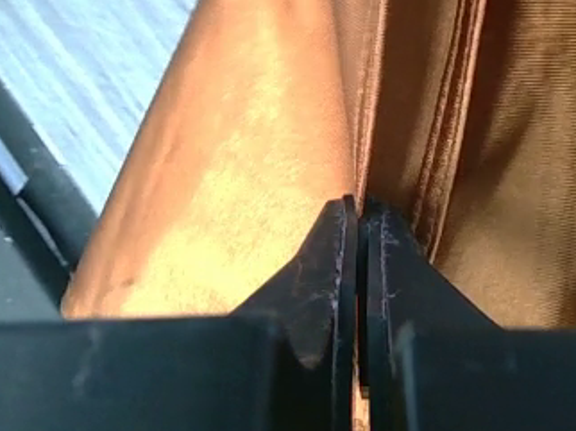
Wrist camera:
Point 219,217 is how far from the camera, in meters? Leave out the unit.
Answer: 0.183
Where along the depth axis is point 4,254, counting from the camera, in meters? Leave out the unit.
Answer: 0.264
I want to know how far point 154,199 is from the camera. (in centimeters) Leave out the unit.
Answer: 19.8
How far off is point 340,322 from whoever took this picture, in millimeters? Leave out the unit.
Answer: 86
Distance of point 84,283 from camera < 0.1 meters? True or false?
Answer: false
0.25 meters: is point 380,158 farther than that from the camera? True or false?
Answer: false
